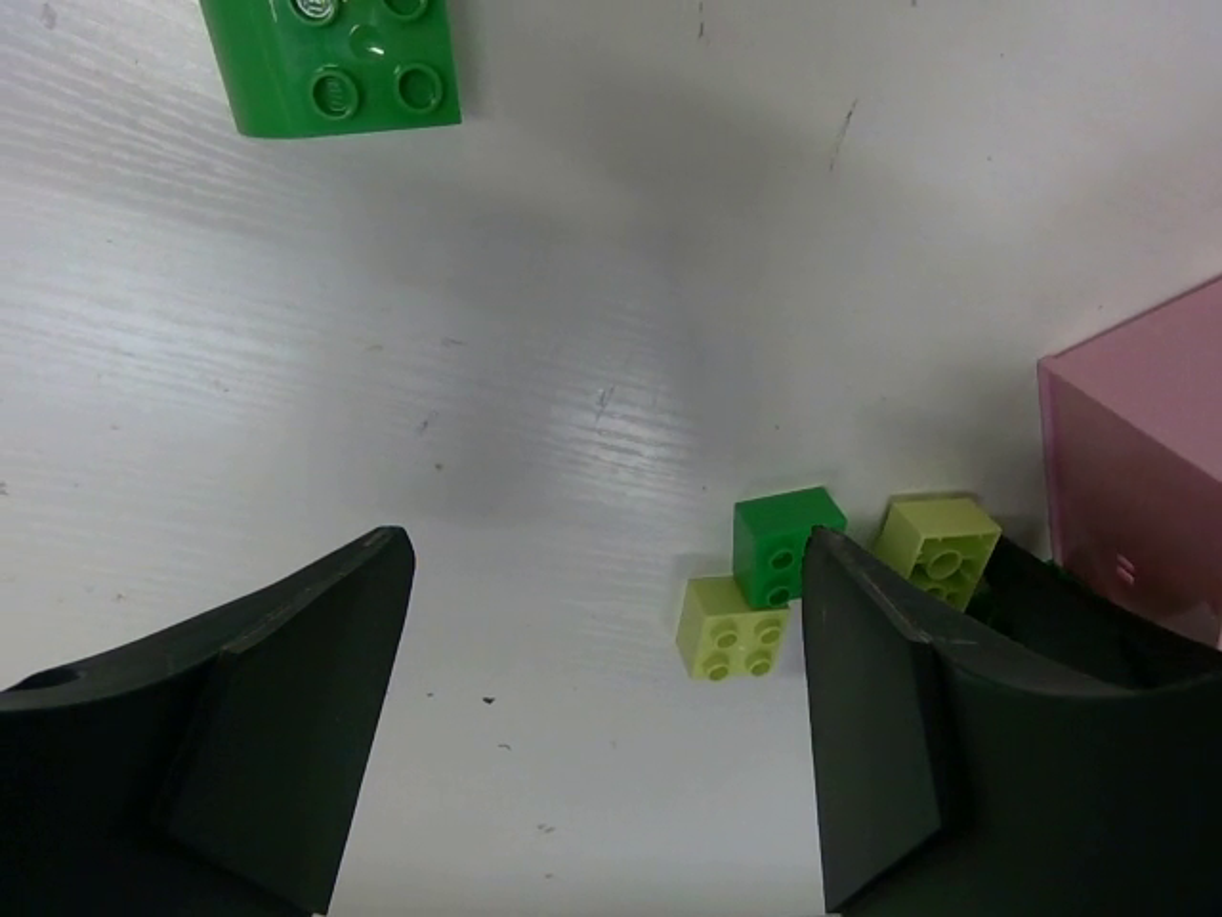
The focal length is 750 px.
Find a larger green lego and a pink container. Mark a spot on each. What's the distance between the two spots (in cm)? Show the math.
Larger green lego: at (340, 67), depth ≈ 14.1 cm
Pink container: at (1142, 459), depth ≈ 21.7 cm
Gap in the image plane ≈ 21.9 cm
Depth gap = 21.7 - 14.1 = 7.6 cm
Straight-line distance = √(gap in the image plane² + depth gap²) = √(21.9² + 7.6²) = 23.2 cm
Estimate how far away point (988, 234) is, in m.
0.214
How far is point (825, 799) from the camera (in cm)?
11.7
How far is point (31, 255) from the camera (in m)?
0.165
